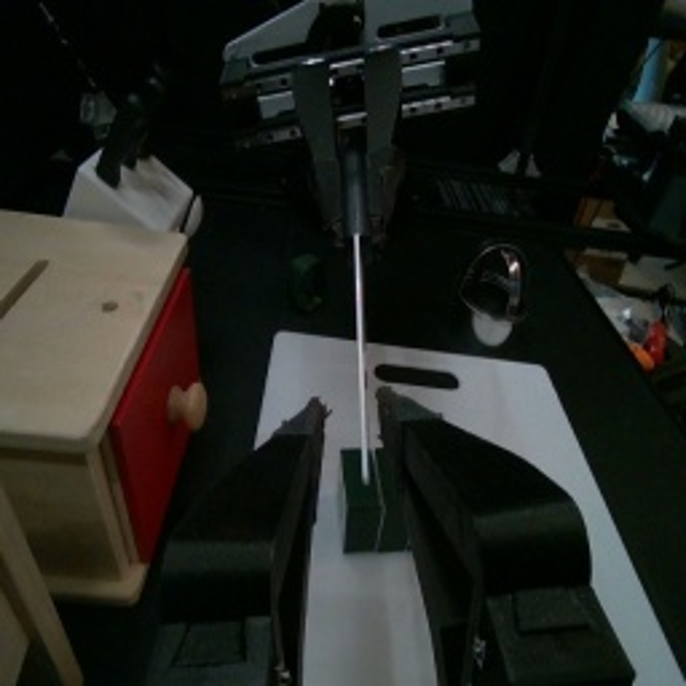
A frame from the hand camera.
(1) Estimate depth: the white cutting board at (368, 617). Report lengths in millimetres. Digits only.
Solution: 244
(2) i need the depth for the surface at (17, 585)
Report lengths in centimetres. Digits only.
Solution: 15.3
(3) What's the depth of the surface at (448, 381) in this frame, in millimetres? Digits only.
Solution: 384
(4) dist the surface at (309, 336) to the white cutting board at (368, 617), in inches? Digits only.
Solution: 8.2
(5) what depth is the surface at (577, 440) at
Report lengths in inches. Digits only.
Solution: 14.0
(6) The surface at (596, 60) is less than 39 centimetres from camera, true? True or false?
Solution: False
